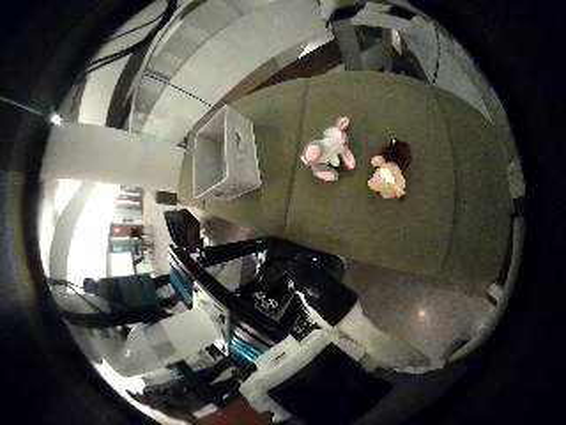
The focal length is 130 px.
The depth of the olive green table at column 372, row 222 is 33.1 cm.
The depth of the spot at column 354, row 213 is 35.8 cm.
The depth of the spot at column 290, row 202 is 47.2 cm.
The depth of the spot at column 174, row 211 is 122.7 cm.
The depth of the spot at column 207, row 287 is 26.6 cm.
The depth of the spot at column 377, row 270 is 65.7 cm.
